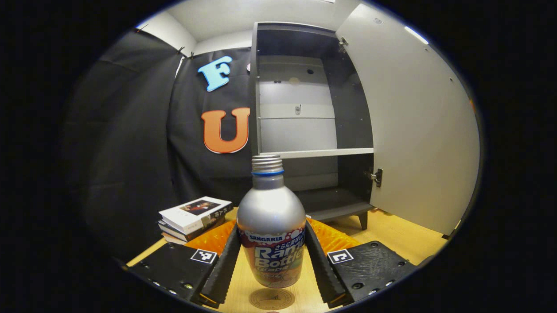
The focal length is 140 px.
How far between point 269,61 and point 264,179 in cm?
73.5

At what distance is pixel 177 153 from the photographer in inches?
27.54

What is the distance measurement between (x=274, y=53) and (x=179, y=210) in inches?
35.73

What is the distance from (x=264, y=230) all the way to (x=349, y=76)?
0.586 metres

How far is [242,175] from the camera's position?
2.451 ft

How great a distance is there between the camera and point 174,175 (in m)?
0.693

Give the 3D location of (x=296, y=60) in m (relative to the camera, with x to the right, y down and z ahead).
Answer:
(0.099, -0.575, 0.584)

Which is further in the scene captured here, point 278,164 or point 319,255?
point 278,164

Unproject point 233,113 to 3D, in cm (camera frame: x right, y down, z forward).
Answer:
(-25.7, -28.1, 75.3)

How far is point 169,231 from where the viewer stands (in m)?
0.287

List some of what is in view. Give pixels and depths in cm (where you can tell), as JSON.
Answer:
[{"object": "round brown coaster", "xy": [271, 299]}, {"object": "grey cabinet", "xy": [304, 151], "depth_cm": 31.3}, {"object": "silver bottle", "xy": [271, 218], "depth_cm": 9.0}]

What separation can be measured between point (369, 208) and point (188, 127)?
38.22 inches

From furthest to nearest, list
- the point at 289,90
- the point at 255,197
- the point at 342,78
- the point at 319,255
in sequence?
the point at 289,90
the point at 342,78
the point at 255,197
the point at 319,255

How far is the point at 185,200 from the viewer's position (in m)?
0.703

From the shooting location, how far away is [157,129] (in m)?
0.563

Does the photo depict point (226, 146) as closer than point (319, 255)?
No

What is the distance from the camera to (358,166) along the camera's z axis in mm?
435

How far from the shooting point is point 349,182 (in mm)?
490
